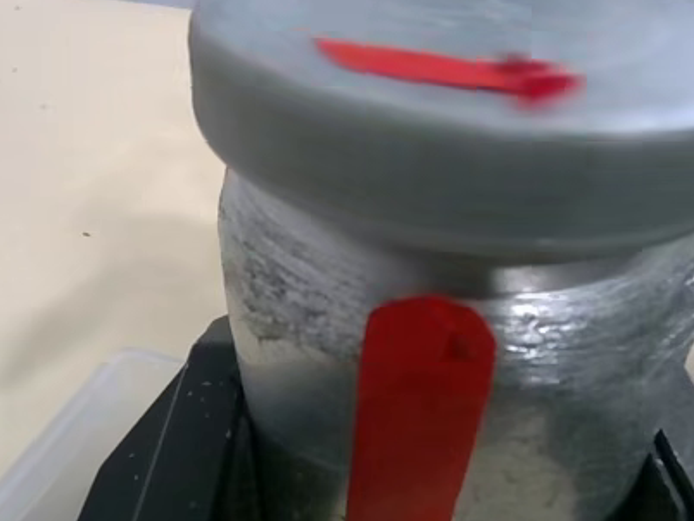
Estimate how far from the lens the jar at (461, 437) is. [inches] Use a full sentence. The jar at (461, 437) lies at roughly 2.2 inches from the camera.
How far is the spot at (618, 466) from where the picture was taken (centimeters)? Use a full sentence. From the viewpoint of this photo, the spot at (618, 466) is 6.1 centimeters away.
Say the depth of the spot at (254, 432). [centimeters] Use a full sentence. The camera is separated from the spot at (254, 432) by 6.9 centimeters.
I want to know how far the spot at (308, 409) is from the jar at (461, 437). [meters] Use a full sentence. The real-world distance between the spot at (308, 409) and the jar at (461, 437) is approximately 0.014 meters.
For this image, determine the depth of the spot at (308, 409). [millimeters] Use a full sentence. The spot at (308, 409) has a depth from the camera of 60 millimeters.
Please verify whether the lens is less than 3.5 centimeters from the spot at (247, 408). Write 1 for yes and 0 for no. 0
